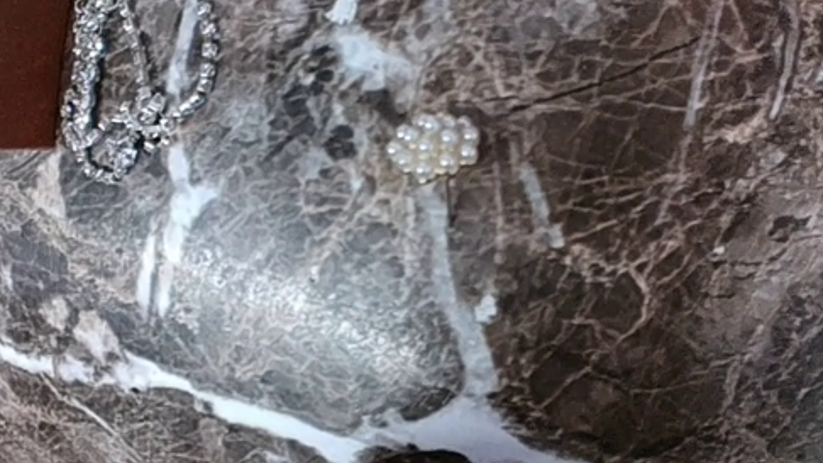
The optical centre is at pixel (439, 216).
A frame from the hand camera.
Identify the pearl cluster stud and give its position relative to the camera as x, y, z in meters, using the axes x right, y down, z forward.
Answer:
(0.000, -0.010, 0.083)
